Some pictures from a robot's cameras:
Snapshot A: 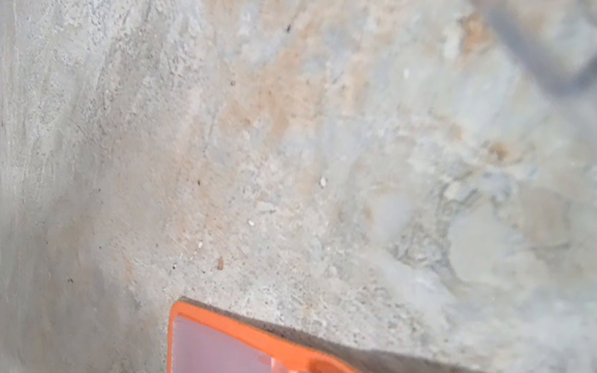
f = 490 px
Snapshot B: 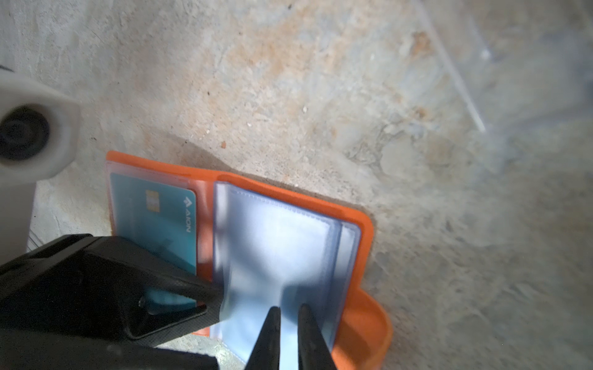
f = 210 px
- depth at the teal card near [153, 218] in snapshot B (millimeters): 113
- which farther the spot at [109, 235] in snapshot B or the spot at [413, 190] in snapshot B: spot at [109, 235] in snapshot B
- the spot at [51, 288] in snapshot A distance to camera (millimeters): 277
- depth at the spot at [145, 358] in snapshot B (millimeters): 71
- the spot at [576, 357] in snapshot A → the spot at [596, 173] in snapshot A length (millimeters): 24
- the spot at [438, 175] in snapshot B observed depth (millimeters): 67
